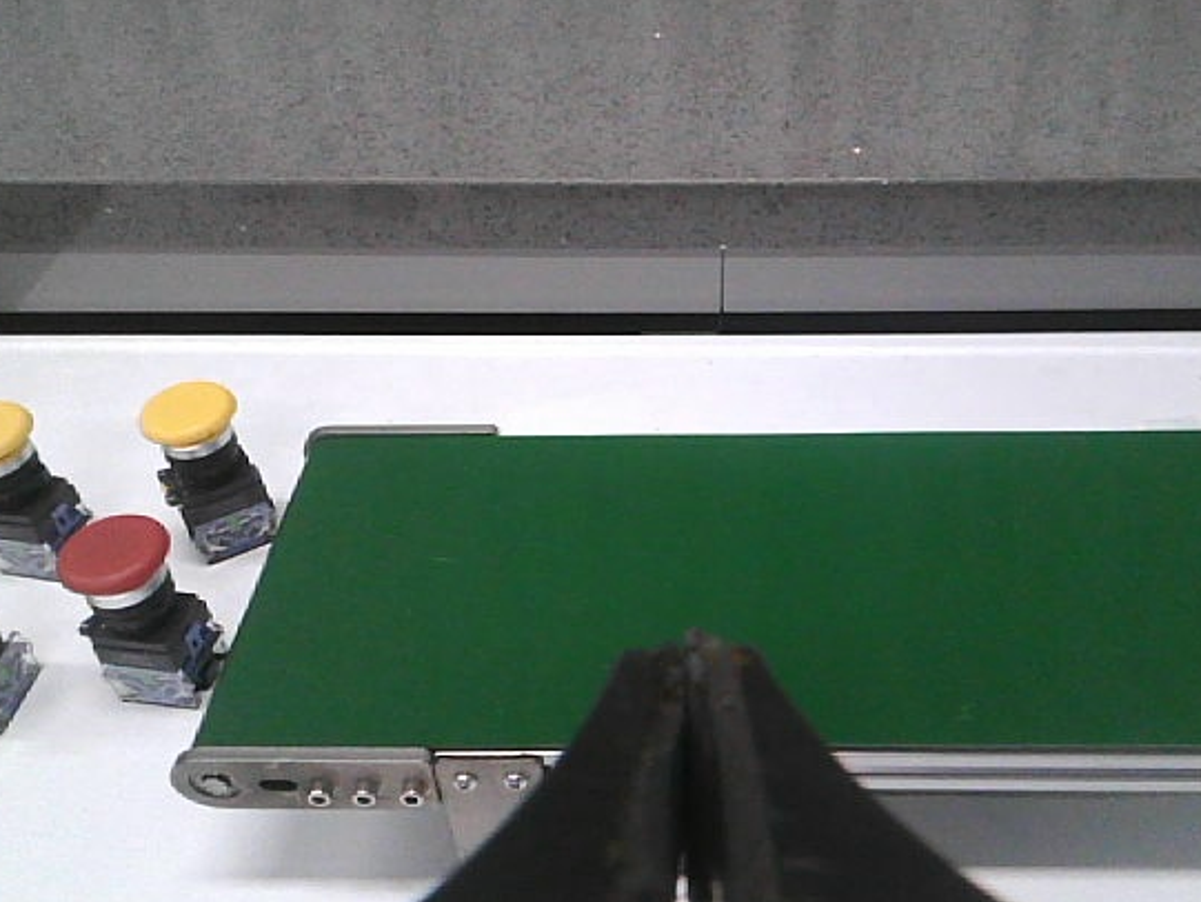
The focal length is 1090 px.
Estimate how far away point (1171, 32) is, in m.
0.681
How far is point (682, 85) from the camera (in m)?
0.633
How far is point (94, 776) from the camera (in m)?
0.410
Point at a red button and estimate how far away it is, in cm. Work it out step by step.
Pixel: (112, 554)
Edges: (61, 555), (165, 555)
Size in pixels = 165 − 61 = 104 px
Real size ≈ 3.6 cm
Distance from the camera = focal length × real size / size in pixels = 1090 × 3.6 / 104 = 37.7 cm
